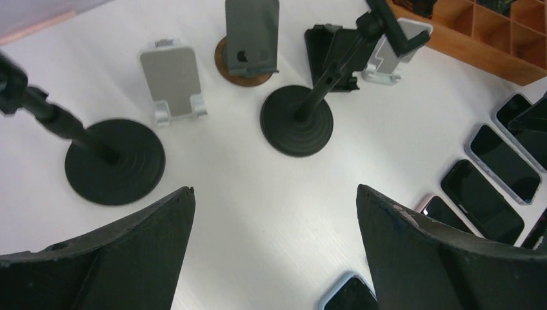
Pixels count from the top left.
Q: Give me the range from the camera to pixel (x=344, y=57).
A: 10.6 in
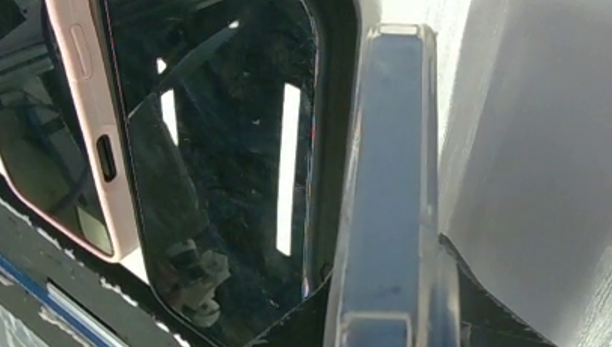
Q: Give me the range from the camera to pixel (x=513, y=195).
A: 5.1 in
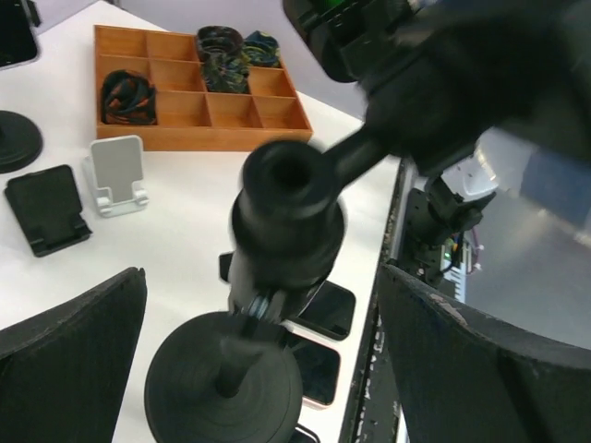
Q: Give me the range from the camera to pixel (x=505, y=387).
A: 2.9 in
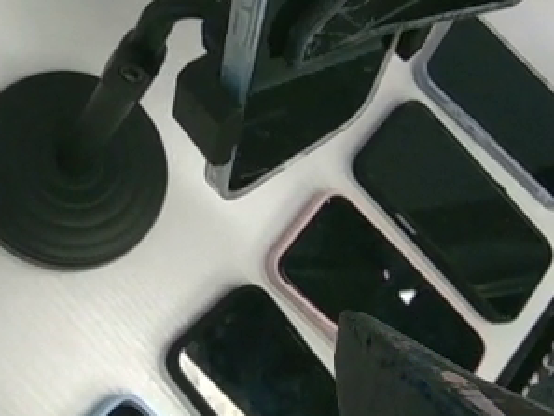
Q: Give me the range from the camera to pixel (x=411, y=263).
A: 21.3 in
